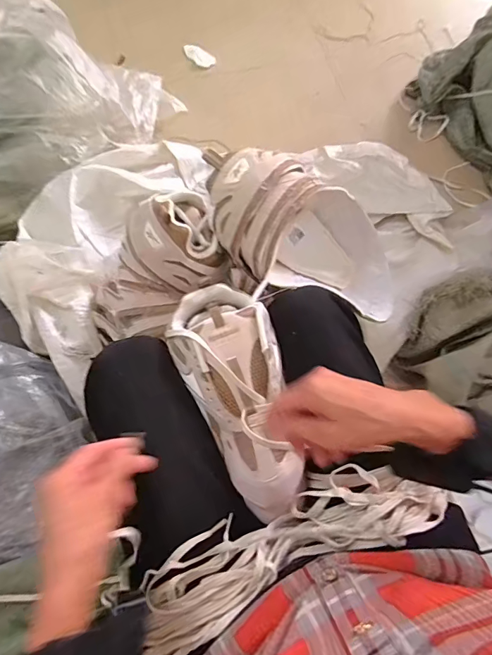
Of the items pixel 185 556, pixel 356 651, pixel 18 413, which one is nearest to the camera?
pixel 356 651

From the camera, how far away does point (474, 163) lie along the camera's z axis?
1036 mm

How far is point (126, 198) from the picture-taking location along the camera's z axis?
2.853 feet

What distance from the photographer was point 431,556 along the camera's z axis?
354mm

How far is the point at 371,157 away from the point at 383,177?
0.186 feet

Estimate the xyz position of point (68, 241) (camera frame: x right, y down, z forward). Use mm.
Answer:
(-372, -179, 842)

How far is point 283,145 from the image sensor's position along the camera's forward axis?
3.790 ft

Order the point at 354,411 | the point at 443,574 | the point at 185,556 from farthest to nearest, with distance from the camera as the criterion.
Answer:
the point at 185,556, the point at 443,574, the point at 354,411

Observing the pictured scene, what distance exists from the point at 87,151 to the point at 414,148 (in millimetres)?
861

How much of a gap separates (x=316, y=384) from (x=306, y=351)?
131 mm

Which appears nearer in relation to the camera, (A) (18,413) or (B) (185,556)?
(B) (185,556)

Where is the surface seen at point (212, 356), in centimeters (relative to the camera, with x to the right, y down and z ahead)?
(-3.5, 3.1, 42.7)

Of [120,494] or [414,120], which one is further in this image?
[414,120]

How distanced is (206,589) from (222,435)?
0.143m

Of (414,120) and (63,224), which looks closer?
(63,224)

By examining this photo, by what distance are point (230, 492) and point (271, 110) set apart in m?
1.046

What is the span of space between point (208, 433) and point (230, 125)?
99.7 centimetres

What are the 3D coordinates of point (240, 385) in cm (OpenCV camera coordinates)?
(-0.6, 6.1, 42.3)

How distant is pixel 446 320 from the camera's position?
0.803 meters

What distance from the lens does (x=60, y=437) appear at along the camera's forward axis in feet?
2.208

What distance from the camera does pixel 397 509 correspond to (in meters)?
0.399

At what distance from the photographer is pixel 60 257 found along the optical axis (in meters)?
0.777

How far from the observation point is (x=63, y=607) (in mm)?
286
